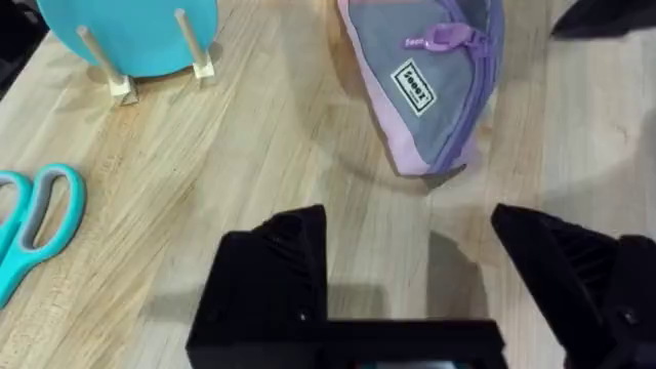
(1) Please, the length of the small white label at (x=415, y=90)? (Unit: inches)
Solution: Roughly 1.5 in
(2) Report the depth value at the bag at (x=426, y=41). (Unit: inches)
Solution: Roughly 10.4 in
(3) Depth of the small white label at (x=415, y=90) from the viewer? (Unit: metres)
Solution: Roughly 0.282 m
